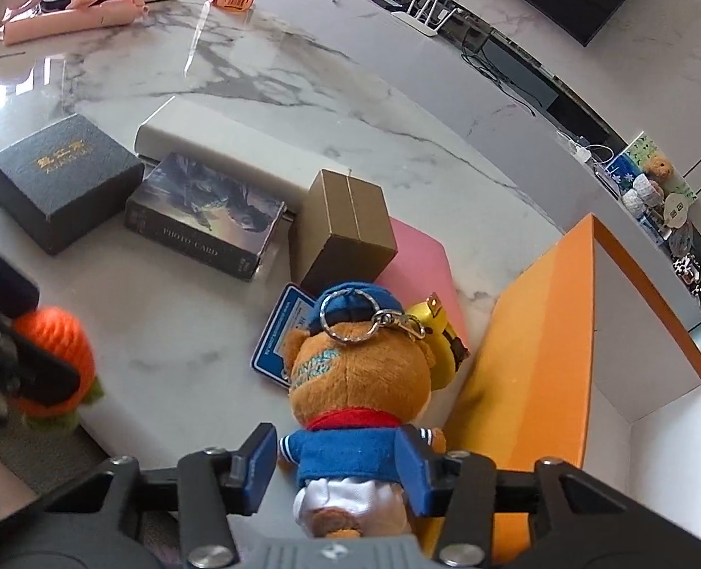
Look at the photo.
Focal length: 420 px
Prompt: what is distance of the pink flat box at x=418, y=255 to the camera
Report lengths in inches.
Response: Roughly 12.2in.

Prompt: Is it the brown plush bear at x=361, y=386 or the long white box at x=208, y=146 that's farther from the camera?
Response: The long white box.

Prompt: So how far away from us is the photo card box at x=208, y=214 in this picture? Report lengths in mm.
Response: 236mm or so.

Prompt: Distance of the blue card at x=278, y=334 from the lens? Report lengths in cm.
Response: The blue card at x=278, y=334 sits about 22.9cm away.

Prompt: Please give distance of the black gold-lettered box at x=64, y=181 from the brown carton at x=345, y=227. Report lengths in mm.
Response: I'd say 157mm.

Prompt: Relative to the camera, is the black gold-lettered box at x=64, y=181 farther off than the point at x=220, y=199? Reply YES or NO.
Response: NO

